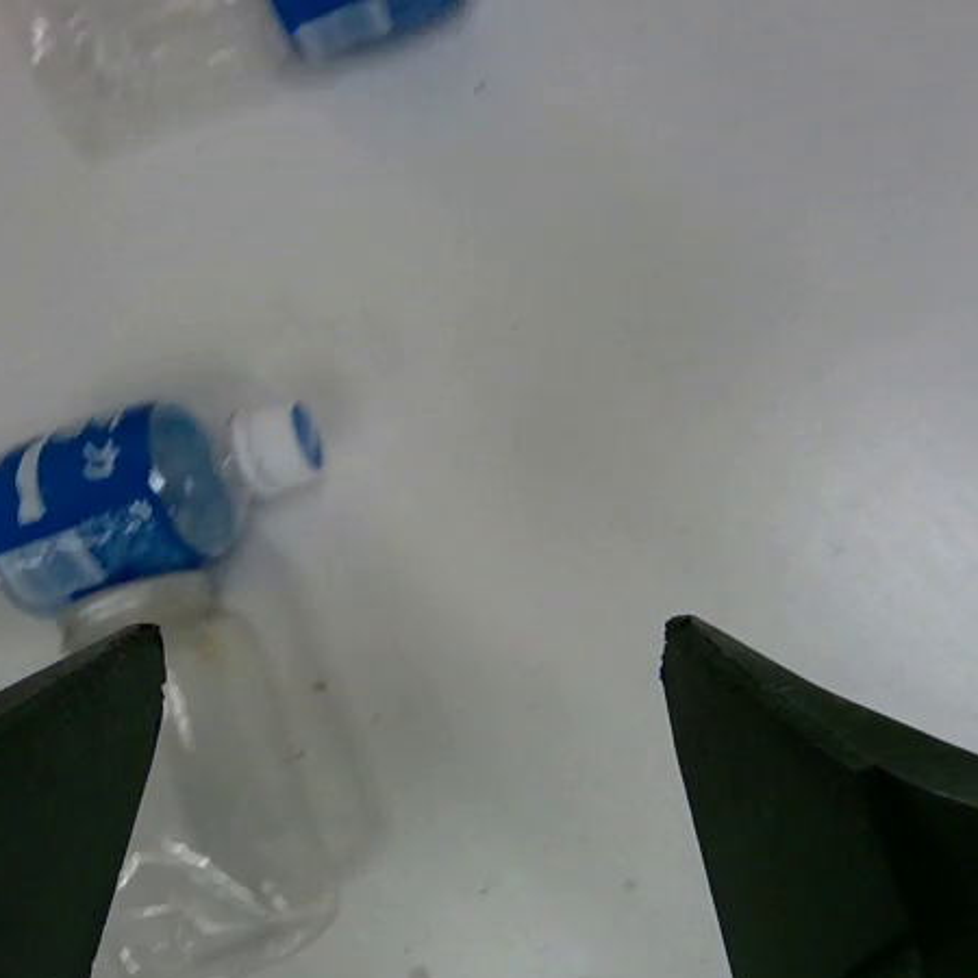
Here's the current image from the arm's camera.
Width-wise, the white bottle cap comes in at 30 millimeters.
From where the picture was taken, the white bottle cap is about 285 millimeters away.
